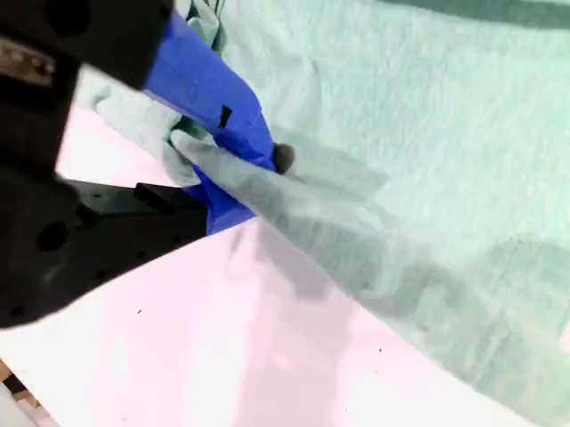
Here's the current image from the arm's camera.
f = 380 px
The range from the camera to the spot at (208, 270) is 212 mm.
